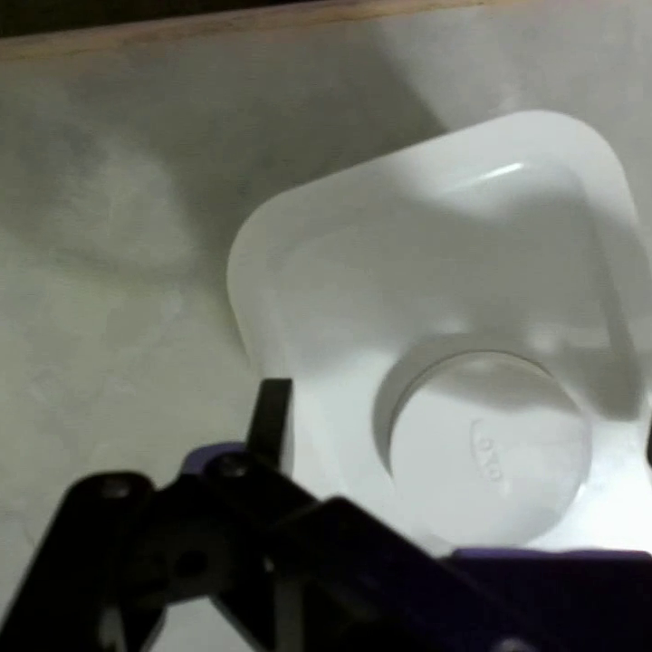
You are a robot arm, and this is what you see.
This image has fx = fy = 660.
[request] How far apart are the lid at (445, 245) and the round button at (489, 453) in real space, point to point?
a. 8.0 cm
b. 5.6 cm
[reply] b
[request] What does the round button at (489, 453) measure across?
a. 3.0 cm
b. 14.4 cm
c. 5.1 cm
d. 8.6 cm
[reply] c
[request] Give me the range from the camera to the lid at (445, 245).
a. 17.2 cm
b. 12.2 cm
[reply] a
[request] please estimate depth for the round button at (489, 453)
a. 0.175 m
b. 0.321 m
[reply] a
